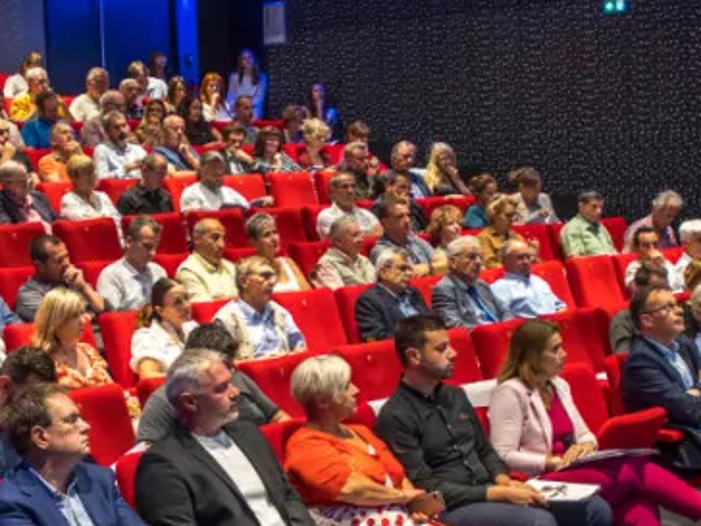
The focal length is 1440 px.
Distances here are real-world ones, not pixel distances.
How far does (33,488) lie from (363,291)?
125 inches

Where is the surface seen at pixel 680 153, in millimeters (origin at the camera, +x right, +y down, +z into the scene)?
(2400, -794, 10688)

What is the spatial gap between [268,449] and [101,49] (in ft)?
34.3

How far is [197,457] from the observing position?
3.51 m

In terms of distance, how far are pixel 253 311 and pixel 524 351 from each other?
167cm

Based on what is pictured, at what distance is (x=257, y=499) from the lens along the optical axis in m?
3.61

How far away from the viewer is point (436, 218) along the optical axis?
8.17m

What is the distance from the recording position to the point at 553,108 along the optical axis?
11423mm

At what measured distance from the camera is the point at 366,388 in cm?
512

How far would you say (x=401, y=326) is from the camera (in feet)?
13.6

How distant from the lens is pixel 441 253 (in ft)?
25.5

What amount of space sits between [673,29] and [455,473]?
7330 mm

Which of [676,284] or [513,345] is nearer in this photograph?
[513,345]

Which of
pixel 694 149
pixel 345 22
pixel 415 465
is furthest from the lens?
pixel 345 22

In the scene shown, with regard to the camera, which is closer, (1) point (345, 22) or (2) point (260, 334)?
(2) point (260, 334)

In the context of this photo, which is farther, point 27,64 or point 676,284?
point 27,64

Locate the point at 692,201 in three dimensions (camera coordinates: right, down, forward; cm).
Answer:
(247, -44, 1060)

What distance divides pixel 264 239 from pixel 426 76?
5.74m

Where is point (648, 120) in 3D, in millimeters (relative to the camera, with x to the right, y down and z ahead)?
(2198, -1050, 10866)

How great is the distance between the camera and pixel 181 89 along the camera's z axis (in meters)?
11.3

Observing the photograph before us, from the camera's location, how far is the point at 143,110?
10441 mm

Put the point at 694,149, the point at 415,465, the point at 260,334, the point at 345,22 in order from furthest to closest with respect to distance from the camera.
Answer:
the point at 345,22, the point at 694,149, the point at 260,334, the point at 415,465

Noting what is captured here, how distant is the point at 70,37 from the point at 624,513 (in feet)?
32.8
